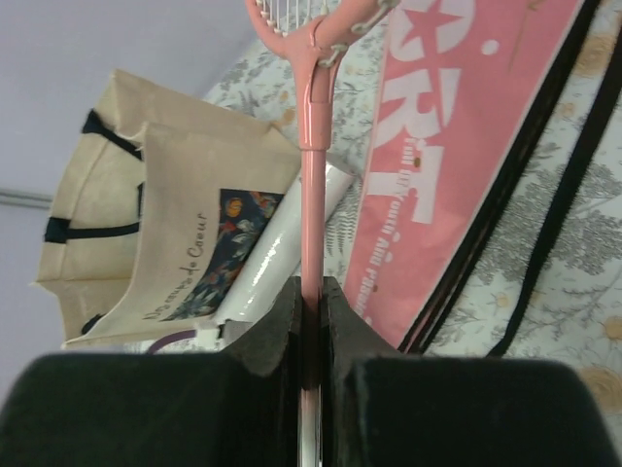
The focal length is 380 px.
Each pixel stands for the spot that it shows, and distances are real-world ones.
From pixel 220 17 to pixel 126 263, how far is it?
16.90 inches

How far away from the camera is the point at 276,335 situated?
8.9 centimetres

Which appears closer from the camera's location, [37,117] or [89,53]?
[89,53]

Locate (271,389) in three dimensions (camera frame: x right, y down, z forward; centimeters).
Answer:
(-0.7, 2.4, 6.1)

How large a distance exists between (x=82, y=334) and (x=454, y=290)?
16.47 inches

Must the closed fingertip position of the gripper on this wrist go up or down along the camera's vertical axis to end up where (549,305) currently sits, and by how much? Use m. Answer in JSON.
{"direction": "down", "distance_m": 0.044}

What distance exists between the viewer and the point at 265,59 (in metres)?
0.649

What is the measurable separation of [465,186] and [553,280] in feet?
0.408

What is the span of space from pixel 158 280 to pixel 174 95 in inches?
9.13

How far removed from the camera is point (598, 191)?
0.339 metres

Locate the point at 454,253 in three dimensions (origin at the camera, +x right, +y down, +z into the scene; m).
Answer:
(0.148, 0.017, 0.402)

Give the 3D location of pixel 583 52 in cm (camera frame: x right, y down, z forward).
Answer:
(25.0, -17.2, 34.9)

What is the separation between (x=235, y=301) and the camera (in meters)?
0.550

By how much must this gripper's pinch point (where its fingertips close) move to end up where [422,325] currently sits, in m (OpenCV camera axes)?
(0.118, 0.076, 0.264)

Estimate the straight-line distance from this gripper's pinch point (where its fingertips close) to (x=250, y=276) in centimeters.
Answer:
39.6

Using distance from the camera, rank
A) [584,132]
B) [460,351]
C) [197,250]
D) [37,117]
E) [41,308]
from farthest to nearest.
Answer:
[41,308] → [37,117] → [197,250] → [460,351] → [584,132]

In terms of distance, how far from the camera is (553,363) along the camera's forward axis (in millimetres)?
34

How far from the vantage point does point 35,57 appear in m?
0.597

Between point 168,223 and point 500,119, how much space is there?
354mm

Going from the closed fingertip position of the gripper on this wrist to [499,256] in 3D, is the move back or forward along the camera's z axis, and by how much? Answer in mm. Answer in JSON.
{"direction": "forward", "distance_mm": 239}

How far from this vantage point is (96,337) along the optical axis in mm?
464

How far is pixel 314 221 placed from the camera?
0.108m

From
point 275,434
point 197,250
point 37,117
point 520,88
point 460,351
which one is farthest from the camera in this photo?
point 37,117

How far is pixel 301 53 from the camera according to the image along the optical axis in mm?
94

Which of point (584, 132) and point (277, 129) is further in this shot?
point (277, 129)

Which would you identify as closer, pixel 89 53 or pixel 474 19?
pixel 474 19
